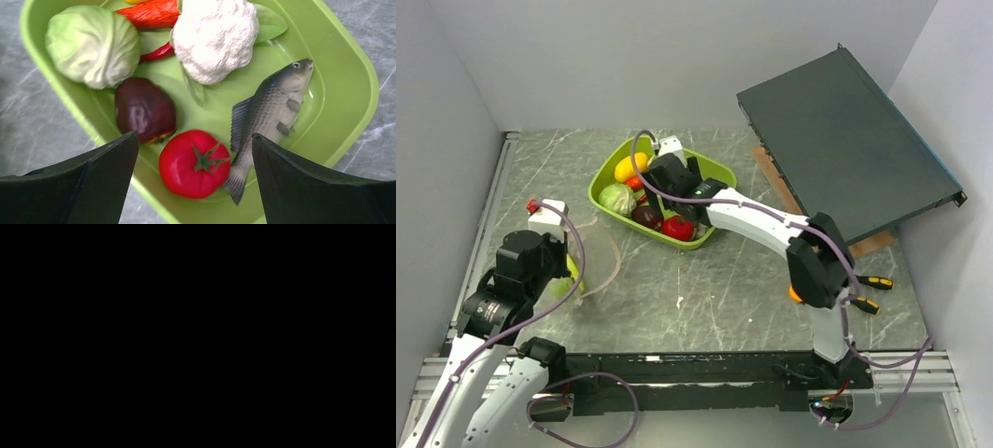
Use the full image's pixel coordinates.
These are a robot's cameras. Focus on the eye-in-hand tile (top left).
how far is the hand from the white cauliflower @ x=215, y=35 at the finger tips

It measures 109 mm.

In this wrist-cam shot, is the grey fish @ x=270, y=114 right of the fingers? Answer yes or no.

yes

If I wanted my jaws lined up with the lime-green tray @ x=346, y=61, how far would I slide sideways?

Approximately 174 mm right.

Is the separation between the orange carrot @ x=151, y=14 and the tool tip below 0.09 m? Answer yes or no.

no

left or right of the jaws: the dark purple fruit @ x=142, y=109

Left, no doubt.

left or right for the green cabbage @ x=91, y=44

Easy: left.

